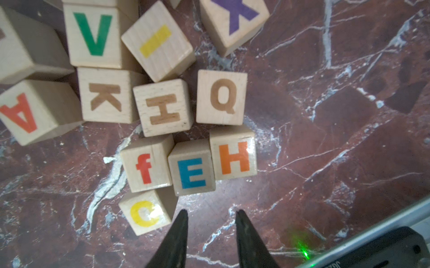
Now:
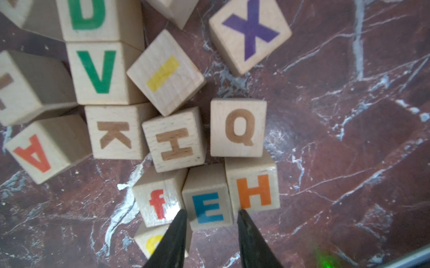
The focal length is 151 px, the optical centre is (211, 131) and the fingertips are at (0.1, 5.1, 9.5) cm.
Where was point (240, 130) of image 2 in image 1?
[224, 98]
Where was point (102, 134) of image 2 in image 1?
[93, 95]
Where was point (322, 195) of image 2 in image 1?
[296, 173]
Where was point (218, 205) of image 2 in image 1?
[201, 171]
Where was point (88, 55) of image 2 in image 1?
[84, 18]
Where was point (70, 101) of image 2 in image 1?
[61, 66]
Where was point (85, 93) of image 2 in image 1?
[79, 54]
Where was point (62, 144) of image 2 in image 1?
[50, 106]
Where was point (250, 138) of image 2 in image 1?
[232, 106]
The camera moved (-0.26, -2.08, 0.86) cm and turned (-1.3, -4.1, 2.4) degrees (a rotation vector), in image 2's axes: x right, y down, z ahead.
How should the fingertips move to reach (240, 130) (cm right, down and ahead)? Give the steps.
In image 1: (224, 98)
Lens distortion: small, but non-square pixels can throw off triangulation
Estimated depth ≈ 8.3 cm
Right of the camera = (x - centre x) · depth / focal length = (240 - 211) · 8.3 / 151 = 1.6 cm
Down from the camera = (y - centre y) · depth / focal length = (130 - 131) · 8.3 / 151 = -0.1 cm
Offset = (right, down, depth) - fingertips = (1.6, -0.1, 8.3) - (0.1, 5.1, 9.5) = (1.5, -5.2, -1.2) cm
Between the fingers? no
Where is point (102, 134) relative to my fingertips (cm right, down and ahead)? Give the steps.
In image 1: (93, 95)
Lens distortion: small, but non-square pixels can throw off triangulation
Estimated depth ≈ 8.7 cm
Right of the camera = (x - centre x) · depth / focal length = (102 - 211) · 8.7 / 151 = -6.3 cm
Down from the camera = (y - centre y) · depth / focal length = (134 - 131) · 8.7 / 151 = 0.2 cm
Offset = (right, down, depth) - fingertips = (-6.3, 0.2, 8.7) - (0.1, 5.1, 9.5) = (-6.4, -4.9, -0.8) cm
Between the fingers? no
